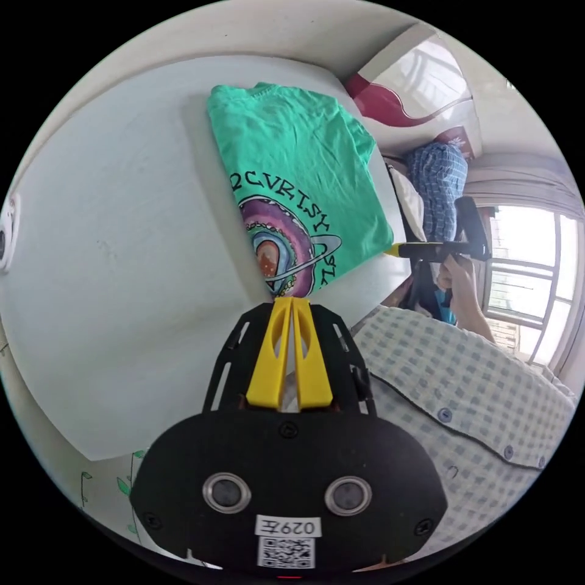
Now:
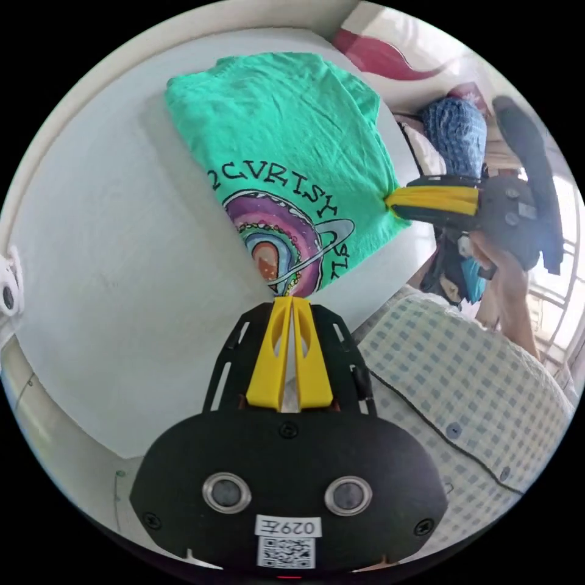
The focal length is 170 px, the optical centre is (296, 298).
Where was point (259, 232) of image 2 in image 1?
[266, 232]
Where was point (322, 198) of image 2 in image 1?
[318, 215]
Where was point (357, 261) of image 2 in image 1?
[342, 272]
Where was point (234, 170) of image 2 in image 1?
[254, 178]
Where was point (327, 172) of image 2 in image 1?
[325, 195]
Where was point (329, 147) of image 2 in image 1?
[328, 176]
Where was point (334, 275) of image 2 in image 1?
[324, 281]
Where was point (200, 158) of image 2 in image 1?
[228, 161]
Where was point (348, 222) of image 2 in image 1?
[337, 238]
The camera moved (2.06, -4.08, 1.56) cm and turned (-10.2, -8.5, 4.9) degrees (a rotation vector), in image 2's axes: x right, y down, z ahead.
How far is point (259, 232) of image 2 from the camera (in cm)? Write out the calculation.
Match in image 1: (266, 232)
Lens distortion: small
With the camera's turn undone = (266, 232) rotated by (10.2, 8.5, -4.9) degrees = (283, 198)
Disparity in y = 198 - 232 = -34 px
Pixels from centre = 198 - 298 = -100 px
Depth = (focal length × move down - pixels from centre × move ahead) / disparity = (170 × (-4.08) - (-100) × 1.56) / (-34) = (-693.6 - (-156)) / (-34) = -537.6 / (-34) = 15.8 cm
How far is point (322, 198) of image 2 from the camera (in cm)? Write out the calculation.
Match in image 1: (318, 215)
Lens distortion: too large to triangulate
Depth by eye ≈ 17.0 cm
